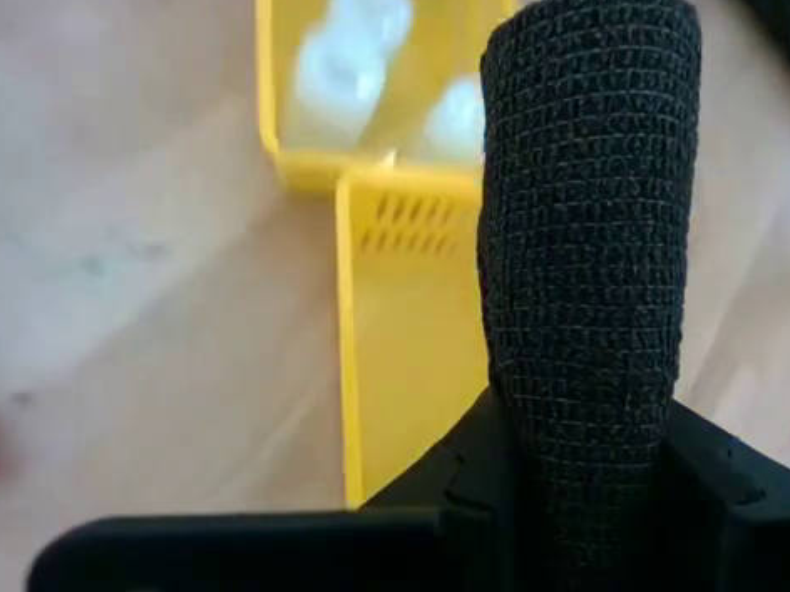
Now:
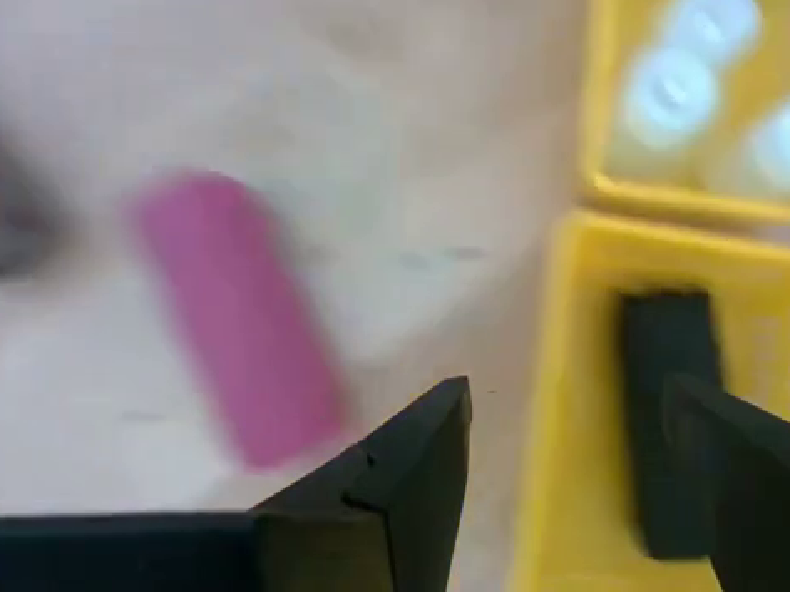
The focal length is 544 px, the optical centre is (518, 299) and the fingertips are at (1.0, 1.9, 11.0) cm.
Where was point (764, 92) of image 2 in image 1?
[435, 80]
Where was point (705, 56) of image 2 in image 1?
[367, 37]
